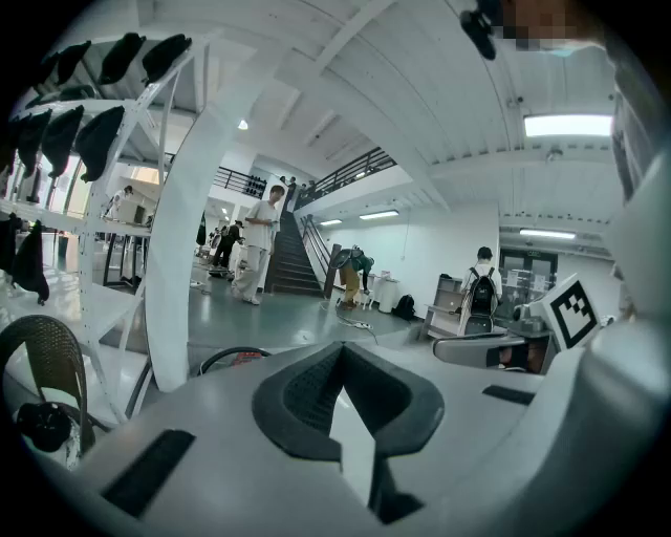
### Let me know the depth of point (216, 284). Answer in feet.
7.8 ft

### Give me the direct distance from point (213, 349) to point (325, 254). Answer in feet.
12.0 ft

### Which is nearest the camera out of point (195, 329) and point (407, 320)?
point (195, 329)

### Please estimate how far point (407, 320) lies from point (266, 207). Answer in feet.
10.3 ft

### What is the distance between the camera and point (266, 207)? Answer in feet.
6.4 ft

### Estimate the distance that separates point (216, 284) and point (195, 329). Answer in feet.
5.5 ft

